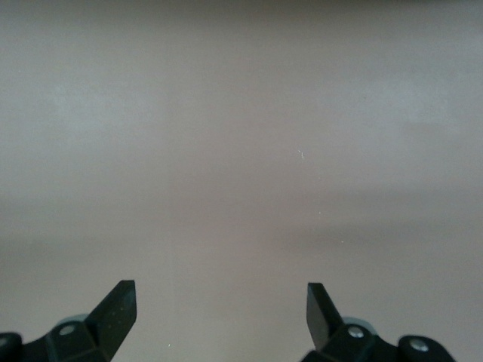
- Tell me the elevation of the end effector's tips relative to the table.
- 41.3 cm
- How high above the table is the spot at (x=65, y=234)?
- 0.0 cm
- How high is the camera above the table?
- 56.6 cm
